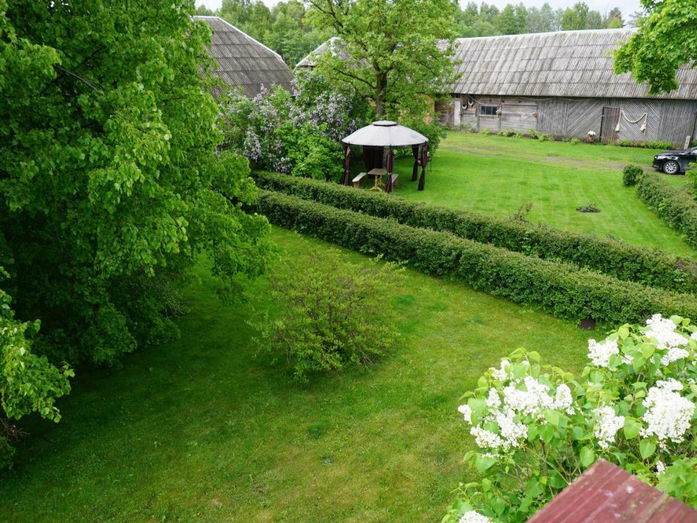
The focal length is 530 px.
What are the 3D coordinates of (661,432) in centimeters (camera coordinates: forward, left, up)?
(262, -159, -87)

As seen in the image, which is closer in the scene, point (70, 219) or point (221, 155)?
point (70, 219)

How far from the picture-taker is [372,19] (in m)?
18.0

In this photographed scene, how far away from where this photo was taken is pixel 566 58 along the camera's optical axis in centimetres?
3023

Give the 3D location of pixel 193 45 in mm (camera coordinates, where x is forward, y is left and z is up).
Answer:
(7128, 2068, 2886)

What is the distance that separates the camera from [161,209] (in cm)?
607

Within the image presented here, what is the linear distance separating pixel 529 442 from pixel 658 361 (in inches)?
35.4

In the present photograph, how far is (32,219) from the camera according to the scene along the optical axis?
6.70 m

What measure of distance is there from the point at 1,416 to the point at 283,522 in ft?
14.3

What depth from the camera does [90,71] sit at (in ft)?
20.4

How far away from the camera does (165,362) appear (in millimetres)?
9017

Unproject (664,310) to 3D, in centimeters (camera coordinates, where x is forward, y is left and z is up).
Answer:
(855, -525, -81)

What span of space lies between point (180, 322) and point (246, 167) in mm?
3537

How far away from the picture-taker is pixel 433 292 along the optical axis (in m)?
11.3

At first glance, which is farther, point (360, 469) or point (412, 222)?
point (412, 222)

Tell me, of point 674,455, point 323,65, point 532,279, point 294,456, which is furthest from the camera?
point 323,65

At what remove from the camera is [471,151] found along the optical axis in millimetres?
26597

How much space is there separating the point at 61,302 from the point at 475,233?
9031mm

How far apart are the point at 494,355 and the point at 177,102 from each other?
6258mm

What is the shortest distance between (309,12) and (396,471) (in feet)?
56.8

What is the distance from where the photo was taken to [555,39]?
103ft

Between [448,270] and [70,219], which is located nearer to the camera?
[70,219]

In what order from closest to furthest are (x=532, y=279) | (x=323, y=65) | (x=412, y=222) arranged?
(x=532, y=279) < (x=412, y=222) < (x=323, y=65)
